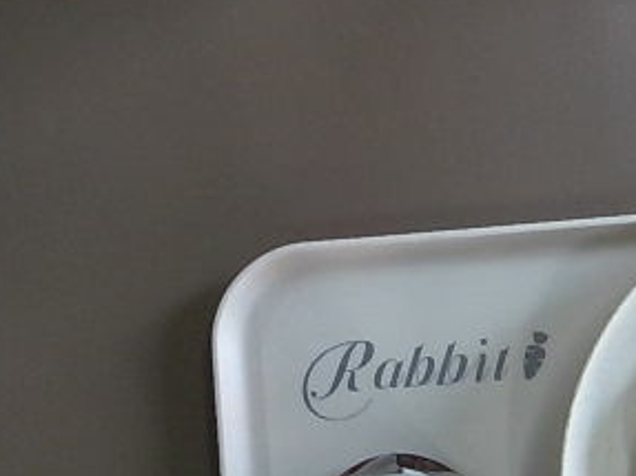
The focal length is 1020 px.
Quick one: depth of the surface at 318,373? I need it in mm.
365 mm.

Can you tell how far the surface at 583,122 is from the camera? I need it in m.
0.366 m.

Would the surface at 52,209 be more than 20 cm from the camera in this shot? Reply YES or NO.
YES.

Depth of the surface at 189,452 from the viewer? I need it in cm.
36.9 cm.

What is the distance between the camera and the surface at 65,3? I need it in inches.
15.3 in.

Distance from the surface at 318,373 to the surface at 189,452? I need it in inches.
2.2 in.

